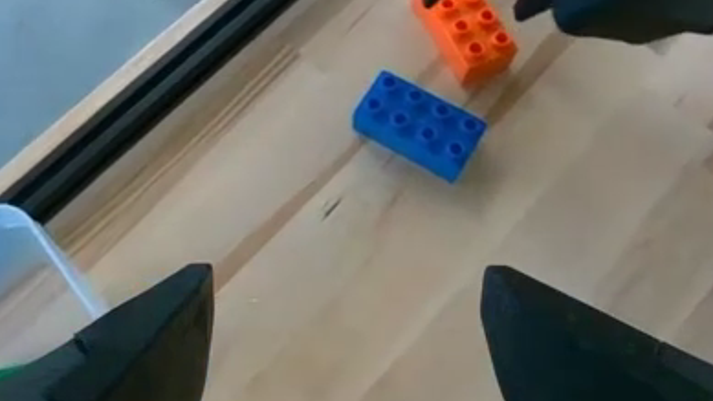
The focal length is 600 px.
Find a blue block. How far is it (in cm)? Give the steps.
Location: (404, 119)
Edge pixels: (366, 97), (471, 153)
Apparent span = √((471 − 366)² + (153 − 97)²) = 119 px
Real span ≈ 6.2 cm
Depth = focal length × real span ÷ apparent span = 600 × 6.2 ÷ 119 = 31.3 cm
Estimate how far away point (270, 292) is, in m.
0.304
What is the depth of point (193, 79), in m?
0.343
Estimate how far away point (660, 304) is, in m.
0.291
